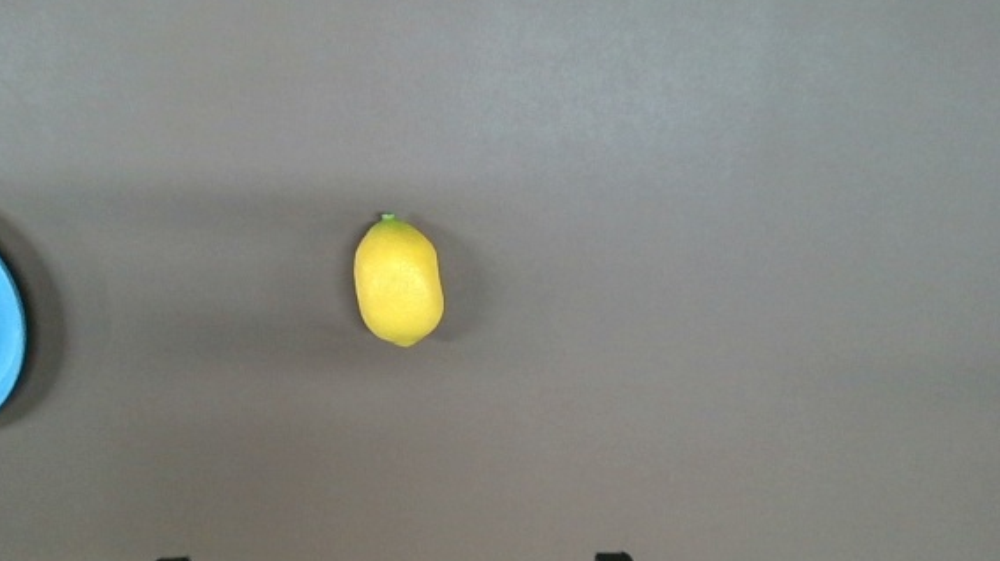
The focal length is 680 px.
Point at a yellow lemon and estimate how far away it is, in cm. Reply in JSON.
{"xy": [398, 282], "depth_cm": 45.6}
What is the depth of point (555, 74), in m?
0.47
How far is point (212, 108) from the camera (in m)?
0.48
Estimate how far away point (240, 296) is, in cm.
52.1
